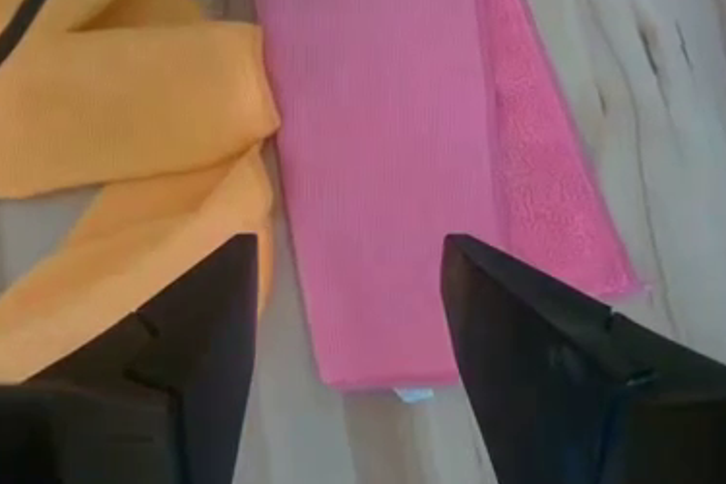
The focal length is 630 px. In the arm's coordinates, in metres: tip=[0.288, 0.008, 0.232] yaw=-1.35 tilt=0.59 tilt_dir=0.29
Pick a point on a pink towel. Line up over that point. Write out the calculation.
Pink towel: pixel (432, 151)
Where the gripper would land: (331, 284)
Offset right in the image ≈ 0.059 m
Offset up in the image ≈ 0.074 m
Image right, in the arm's axes = (cos(yaw), sin(yaw)) = (cos(-1.35), sin(-1.35)) = (0.219, -0.976)
Image up, in the arm's axes = (-sin(yaw), cos(yaw)) = (0.976, 0.219)
Move = offset right × image right + offset up × image up = 0.059 × (0.219, -0.976) + 0.074 × (0.976, 0.219) = (0.085, -0.041) m
Target = tip + move = (0.288, 0.008) + (0.085, -0.041) = (0.373, -0.033) m
Length of the move = √(0.085² + (-0.041)²) = 0.094 m
Lined up before the move (within 0.02 m)? 0.094 ≥ 0.02, so no
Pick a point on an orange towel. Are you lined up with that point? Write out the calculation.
Orange towel: pixel (126, 97)
Where the gripper would land: (331, 284)
Offset right in the image ≈ -0.117 m
Offset up in the image ≈ 0.105 m
Image right, in the arm's axes = (cos(yaw), sin(yaw)) = (cos(-1.35), sin(-1.35)) = (0.219, -0.976)
Image up, in the arm's axes = (-sin(yaw), cos(yaw)) = (0.976, 0.219)
Move = offset right × image right + offset up × image up = -0.117 × (0.219, -0.976) + 0.105 × (0.976, 0.219) = (0.077, 0.137) m
Target = tip + move = (0.288, 0.008) + (0.077, 0.137) = (0.365, 0.145) m
Length of the move = √(0.077² + 0.137²) = 0.157 m
Lined up (within 0.02 m)? 0.157 ≥ 0.02, so no
